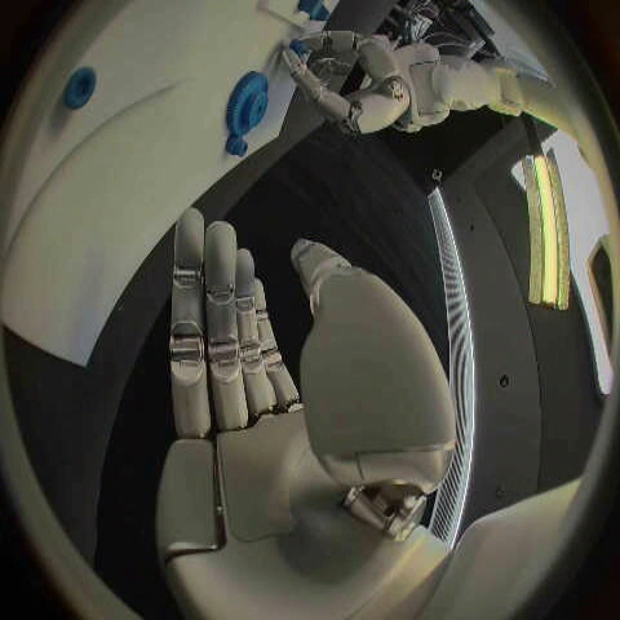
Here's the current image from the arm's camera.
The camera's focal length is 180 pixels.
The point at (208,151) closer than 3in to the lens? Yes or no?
No
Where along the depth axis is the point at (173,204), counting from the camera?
5.0in
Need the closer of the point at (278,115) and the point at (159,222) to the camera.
The point at (159,222)
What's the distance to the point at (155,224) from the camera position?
4.5in
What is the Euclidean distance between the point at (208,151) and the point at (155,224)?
3.1in
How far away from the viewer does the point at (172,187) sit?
4.5in
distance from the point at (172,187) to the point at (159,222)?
1.1in
